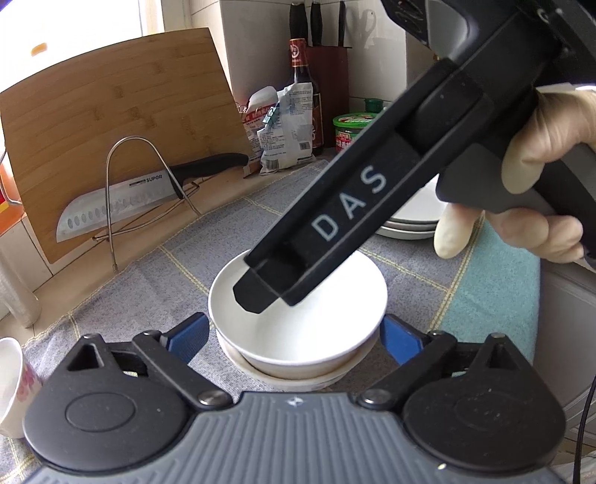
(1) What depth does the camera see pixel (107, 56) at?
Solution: 9.6 in
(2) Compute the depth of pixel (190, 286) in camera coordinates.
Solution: 10.9 in
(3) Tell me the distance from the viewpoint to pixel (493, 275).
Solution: 9.7 in
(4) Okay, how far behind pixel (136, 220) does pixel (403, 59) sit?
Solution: 3.2 in
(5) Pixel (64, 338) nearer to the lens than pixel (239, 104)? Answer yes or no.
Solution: yes
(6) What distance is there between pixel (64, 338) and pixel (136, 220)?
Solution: 7.9 in
